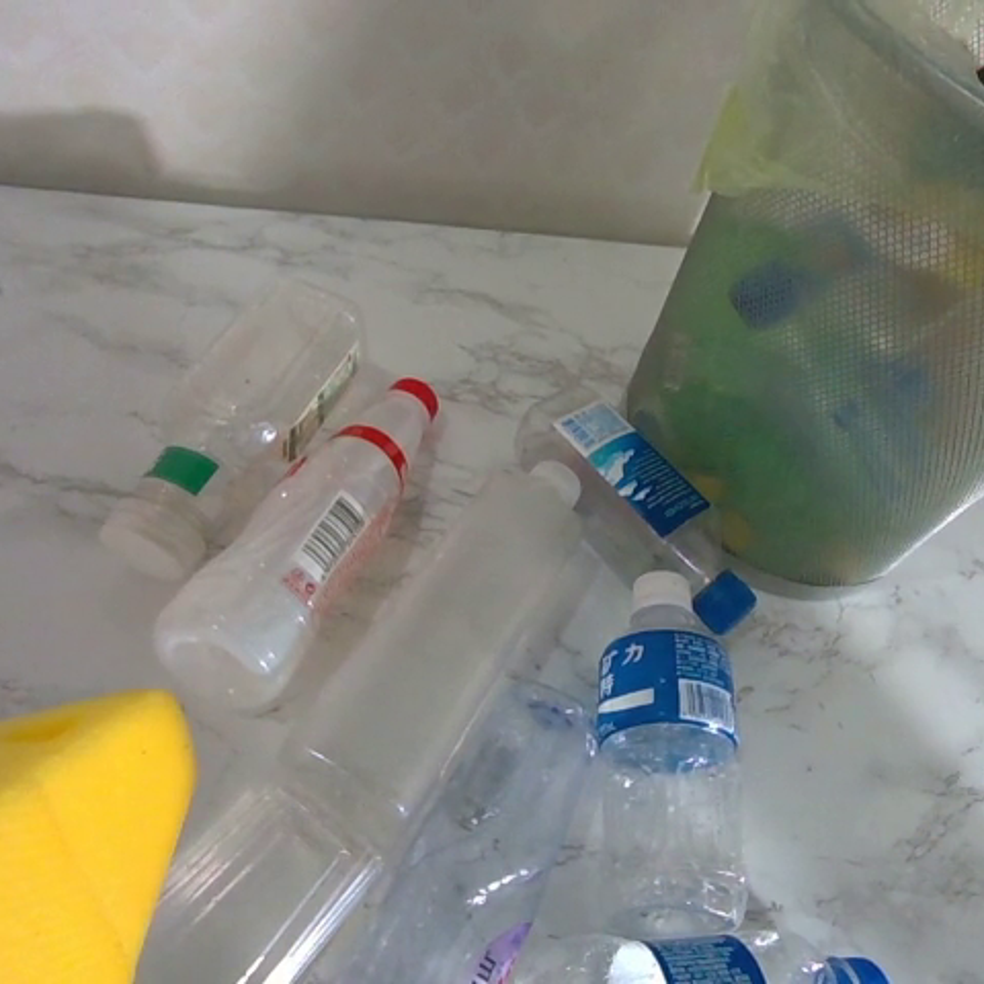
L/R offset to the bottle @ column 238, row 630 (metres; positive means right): -0.14
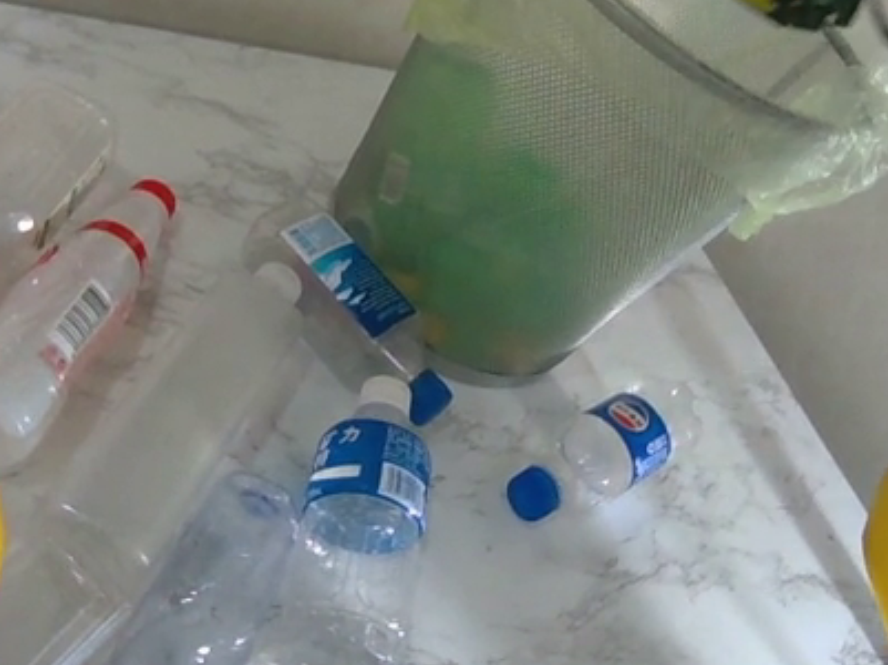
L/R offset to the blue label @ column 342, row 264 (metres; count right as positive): -0.06
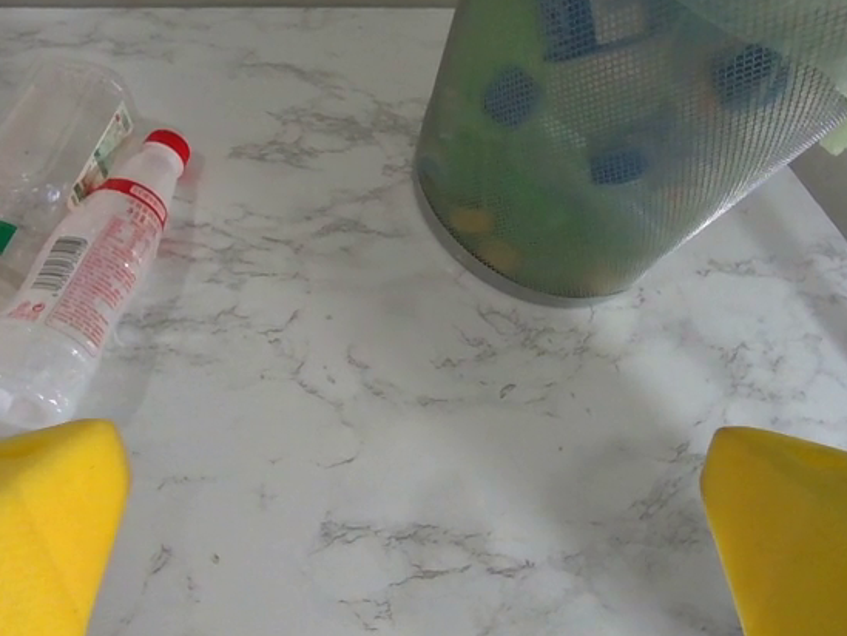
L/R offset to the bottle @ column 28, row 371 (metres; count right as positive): -0.18
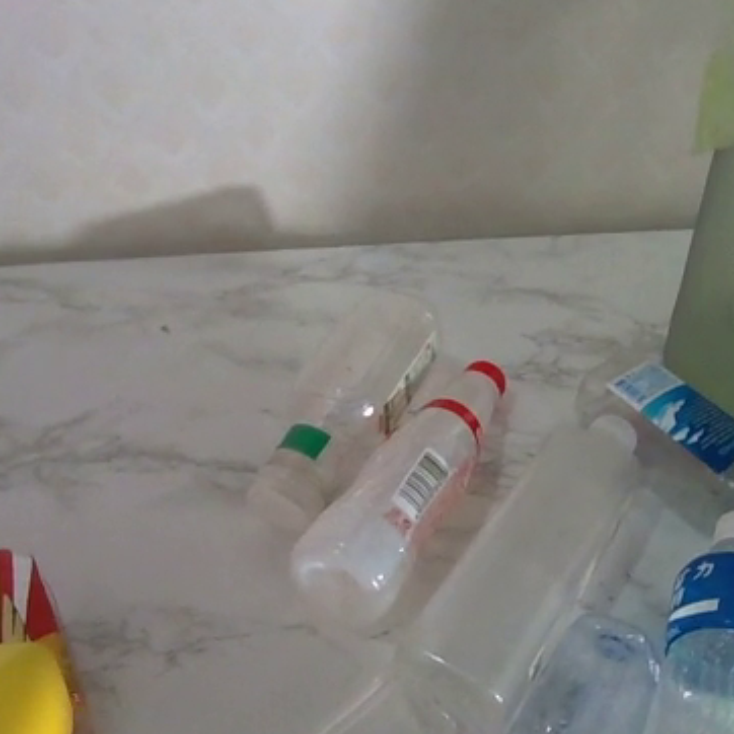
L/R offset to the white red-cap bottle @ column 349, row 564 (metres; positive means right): -0.05
